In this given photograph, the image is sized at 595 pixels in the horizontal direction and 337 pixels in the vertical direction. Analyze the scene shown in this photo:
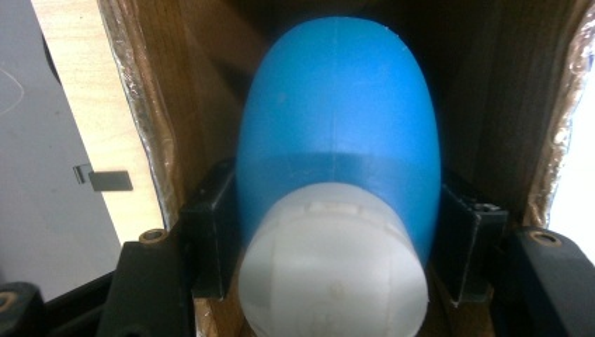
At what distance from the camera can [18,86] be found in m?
0.968

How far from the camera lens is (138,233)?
32.9 cm

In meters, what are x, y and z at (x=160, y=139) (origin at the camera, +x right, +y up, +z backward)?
(-0.036, 0.008, -0.080)

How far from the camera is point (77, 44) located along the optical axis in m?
0.256

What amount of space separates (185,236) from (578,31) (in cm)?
9.4

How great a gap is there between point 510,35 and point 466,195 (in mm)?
48

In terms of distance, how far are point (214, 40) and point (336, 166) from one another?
0.241 feet

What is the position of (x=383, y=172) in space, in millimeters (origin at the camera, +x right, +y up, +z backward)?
(21, -1, -73)

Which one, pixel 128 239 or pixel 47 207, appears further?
pixel 47 207

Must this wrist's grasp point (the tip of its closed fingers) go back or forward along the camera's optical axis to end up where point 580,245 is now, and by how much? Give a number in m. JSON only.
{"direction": "forward", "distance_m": 0.126}

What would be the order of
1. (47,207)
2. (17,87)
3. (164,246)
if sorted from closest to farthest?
(164,246) < (17,87) < (47,207)

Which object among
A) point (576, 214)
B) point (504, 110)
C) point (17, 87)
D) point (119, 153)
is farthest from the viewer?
point (17, 87)

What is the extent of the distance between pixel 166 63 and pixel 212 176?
3.3 centimetres

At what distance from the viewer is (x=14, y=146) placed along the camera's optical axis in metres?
1.060

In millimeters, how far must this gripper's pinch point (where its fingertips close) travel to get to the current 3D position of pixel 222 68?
62

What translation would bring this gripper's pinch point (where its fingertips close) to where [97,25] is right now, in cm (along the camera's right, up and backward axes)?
(-17.4, 12.5, -13.4)

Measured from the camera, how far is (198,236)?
7.3 centimetres

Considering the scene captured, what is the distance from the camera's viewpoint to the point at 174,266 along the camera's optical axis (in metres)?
0.061

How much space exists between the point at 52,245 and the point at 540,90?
5.203 feet

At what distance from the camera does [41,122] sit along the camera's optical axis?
100.9 cm

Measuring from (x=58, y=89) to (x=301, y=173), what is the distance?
3.895 feet

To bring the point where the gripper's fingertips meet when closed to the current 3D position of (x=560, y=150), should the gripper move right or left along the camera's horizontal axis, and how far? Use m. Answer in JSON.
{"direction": "right", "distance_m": 0.050}

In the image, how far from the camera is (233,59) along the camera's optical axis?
131mm

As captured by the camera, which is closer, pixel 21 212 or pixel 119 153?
pixel 119 153

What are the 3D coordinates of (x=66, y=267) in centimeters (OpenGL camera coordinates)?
(-96.2, -41.1, -125.7)

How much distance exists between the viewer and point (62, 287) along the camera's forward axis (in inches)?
51.30

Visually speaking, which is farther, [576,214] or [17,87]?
[17,87]
